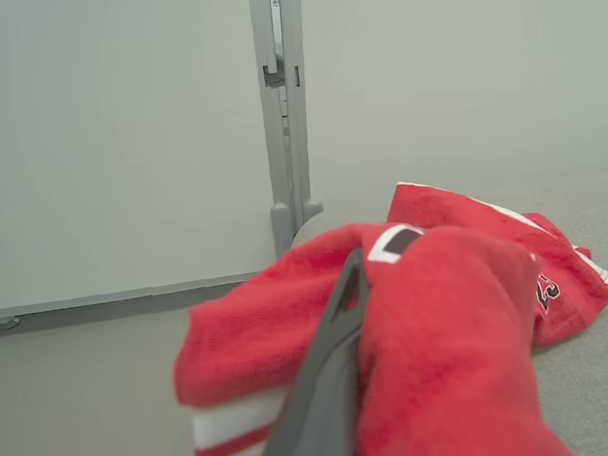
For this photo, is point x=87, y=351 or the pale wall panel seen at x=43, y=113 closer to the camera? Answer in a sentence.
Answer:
Comparing point x=87, y=351 and the pale wall panel seen at x=43, y=113, the smaller distance from the camera belongs to the pale wall panel seen at x=43, y=113.
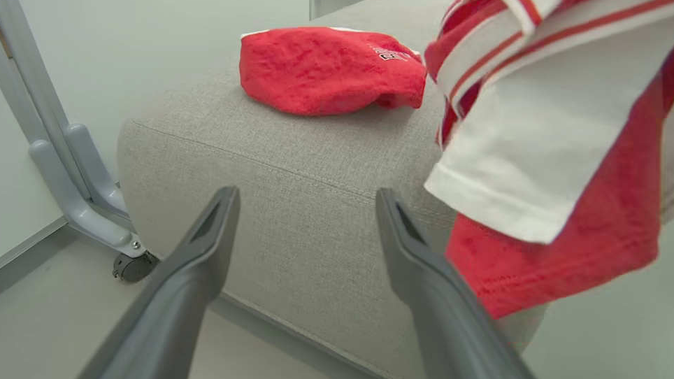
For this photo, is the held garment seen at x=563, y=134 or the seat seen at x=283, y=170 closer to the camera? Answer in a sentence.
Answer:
Comparing the held garment seen at x=563, y=134 and the seat seen at x=283, y=170, the smaller distance from the camera belongs to the held garment.
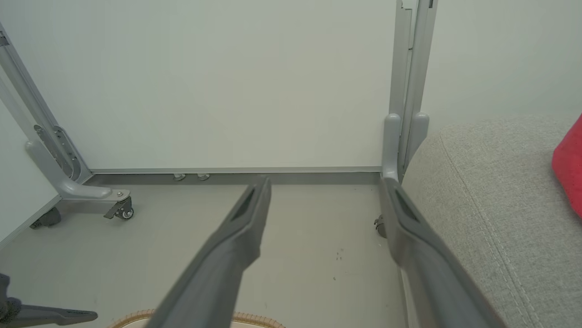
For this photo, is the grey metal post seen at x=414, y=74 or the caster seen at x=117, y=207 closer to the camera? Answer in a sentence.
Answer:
Comparing the grey metal post seen at x=414, y=74 and the caster seen at x=117, y=207, the smaller distance from the camera belongs to the grey metal post.
